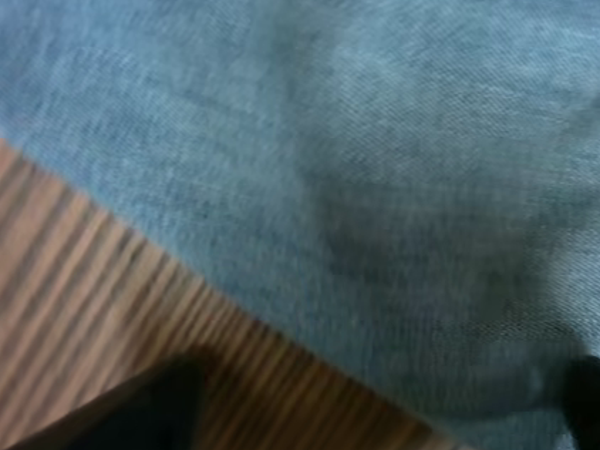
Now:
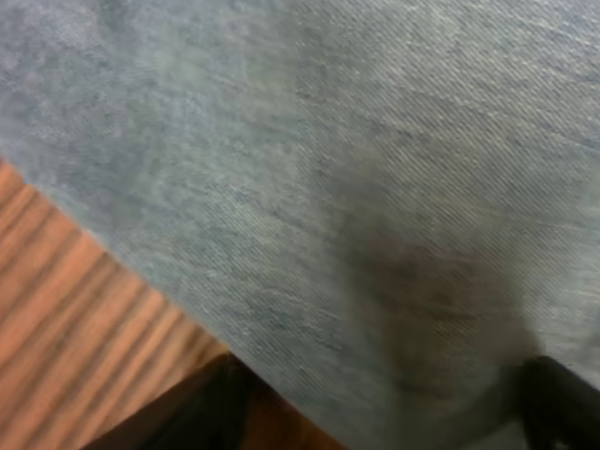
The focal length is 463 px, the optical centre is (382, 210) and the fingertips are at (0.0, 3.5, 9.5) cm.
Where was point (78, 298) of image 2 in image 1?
out of view
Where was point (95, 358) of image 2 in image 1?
[25, 264]
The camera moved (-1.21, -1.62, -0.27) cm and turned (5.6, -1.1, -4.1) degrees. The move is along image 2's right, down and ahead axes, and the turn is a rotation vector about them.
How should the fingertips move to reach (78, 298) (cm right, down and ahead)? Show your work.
In image 1: out of view, so can't triangulate
Depth ≈ 9.7 cm
Right of the camera = (x - centre x) × depth / focal length = (78 - 382) × 9.7 / 463 = -6.4 cm
Down from the camera = (y - centre y) × depth / focal length = (298 - 210) × 9.7 / 463 = 1.8 cm
Offset = (right, down, depth) - fingertips = (-6.4, 1.8, 9.7) - (0.0, 3.5, 9.5) = (-6.4, -1.7, 0.2) cm
Between the fingers? no
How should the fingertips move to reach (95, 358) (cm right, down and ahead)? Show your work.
In image 1: (25, 264)
Lens distortion: small
Corrected for the turn = (25, 264) rotated by (-5.6, 1.1, 4.1) degrees = (30, 284)
Shift in y = 284 - 358 = -74 px
Pixels from centre = 284 - 210 = 74 px
Depth = (focal length × move down - pixels from centre × move ahead) / shift = (463 × (-1.62) - 74 × (-0.27)) / (-74) = (-750.06 - (-19.98)) / (-74) = -730.08 / (-74) = 9.9 cm
Right of the camera = (x - centre x) × depth / focal length = (95 - 382) × 9.9 / 463 = -6.1 cm
Down from the camera = (y - centre y) × depth / focal length = (358 - 210) × 9.9 / 463 = 3.2 cm
Offset = (right, down, depth) - fingertips = (-6.1, 3.2, 9.9) - (0.0, 3.5, 9.5) = (-6.1, -0.3, 0.4) cm
Between the fingers? no
